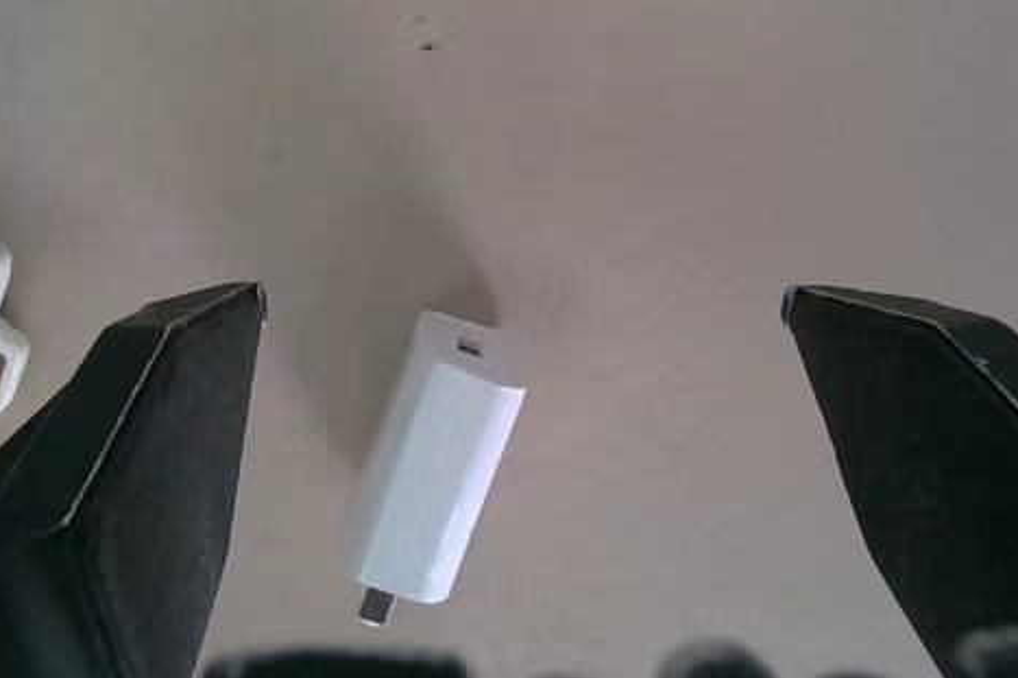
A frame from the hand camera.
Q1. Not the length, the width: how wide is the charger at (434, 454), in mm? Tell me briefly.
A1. The charger at (434, 454) has a width of 24 mm.

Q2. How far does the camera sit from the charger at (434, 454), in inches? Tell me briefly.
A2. The charger at (434, 454) has a depth from the camera of 6 in.

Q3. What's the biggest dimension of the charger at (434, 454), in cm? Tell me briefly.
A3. The object referred to as the charger at (434, 454) is roughly 6 cm long.

